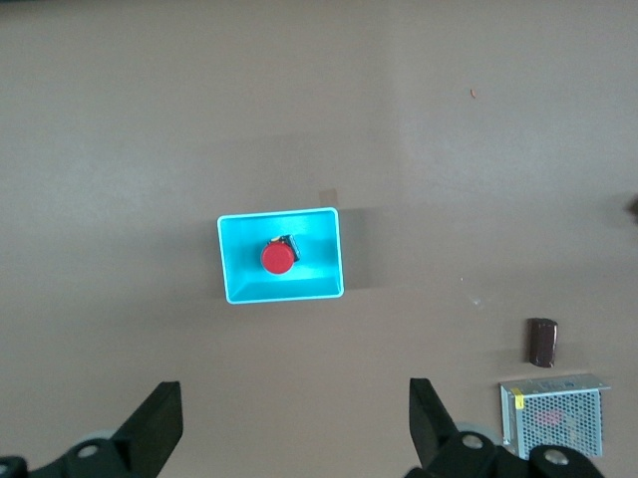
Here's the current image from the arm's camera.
What's the range from the camera to the cyan box? Use mm. If something is missing from the image, reply "n/a".
541
Is distance camera to the surface at x=125, y=164 smaller than 220 mm? Answer yes or no.
No.
